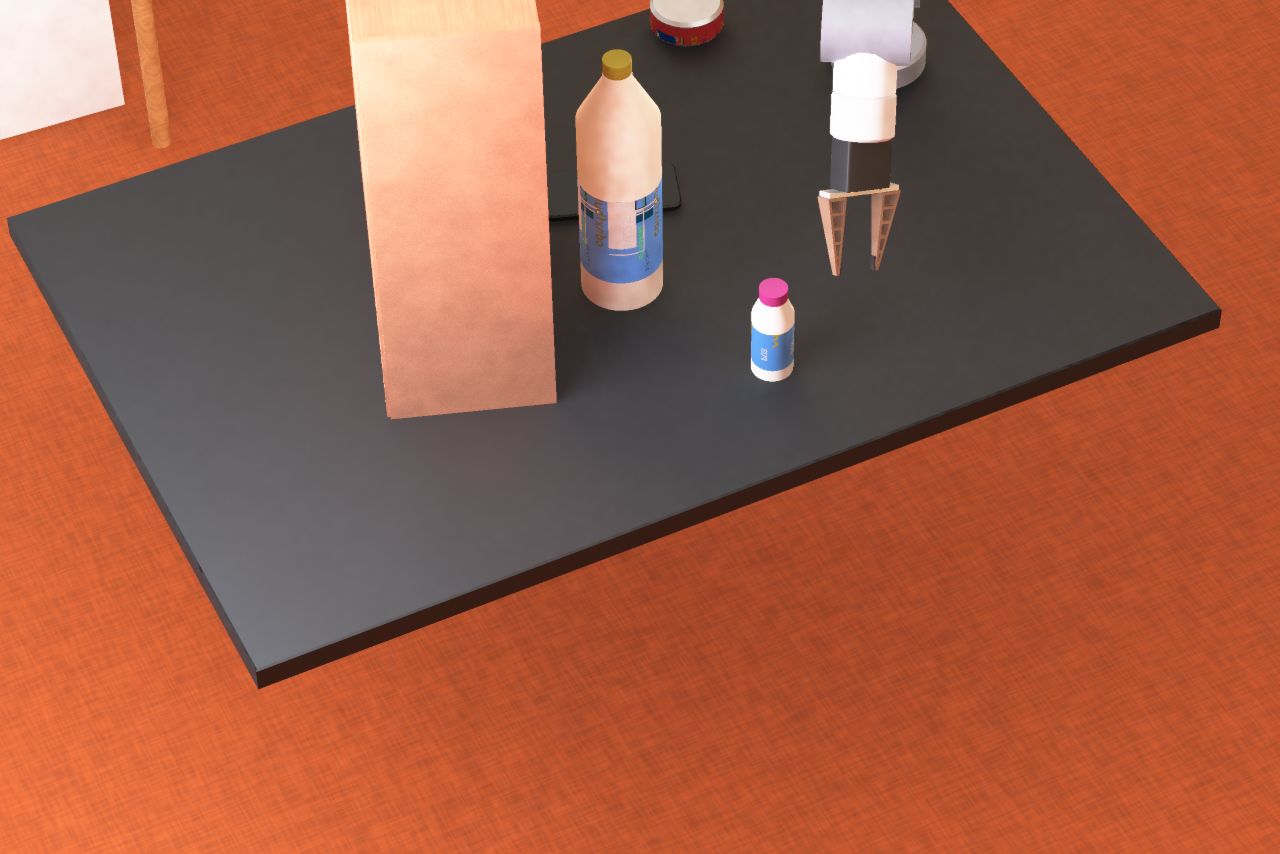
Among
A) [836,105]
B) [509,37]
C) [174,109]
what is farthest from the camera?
[174,109]

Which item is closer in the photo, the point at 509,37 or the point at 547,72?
the point at 509,37

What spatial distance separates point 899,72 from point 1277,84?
1.366 m

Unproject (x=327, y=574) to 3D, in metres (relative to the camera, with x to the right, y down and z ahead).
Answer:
(-0.310, 0.146, 3.497)

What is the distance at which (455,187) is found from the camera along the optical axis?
134.97 inches

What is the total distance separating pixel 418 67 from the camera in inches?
130.51

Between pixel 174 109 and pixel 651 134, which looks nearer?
pixel 651 134

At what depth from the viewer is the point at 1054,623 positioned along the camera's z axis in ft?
14.626

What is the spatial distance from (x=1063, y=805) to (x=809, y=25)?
3.247 feet

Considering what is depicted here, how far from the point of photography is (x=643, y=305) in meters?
3.757

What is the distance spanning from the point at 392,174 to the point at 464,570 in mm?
402

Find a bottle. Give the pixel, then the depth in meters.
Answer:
(772, 332), 3.625 meters

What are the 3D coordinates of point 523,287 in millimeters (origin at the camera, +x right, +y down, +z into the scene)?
(-117, -140, 3535)

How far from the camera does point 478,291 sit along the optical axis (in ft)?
11.586

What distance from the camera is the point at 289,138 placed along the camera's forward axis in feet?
12.973

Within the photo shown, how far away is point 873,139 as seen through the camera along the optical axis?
353.8cm

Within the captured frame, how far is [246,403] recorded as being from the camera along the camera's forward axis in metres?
3.665

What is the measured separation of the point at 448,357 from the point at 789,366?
1.182ft
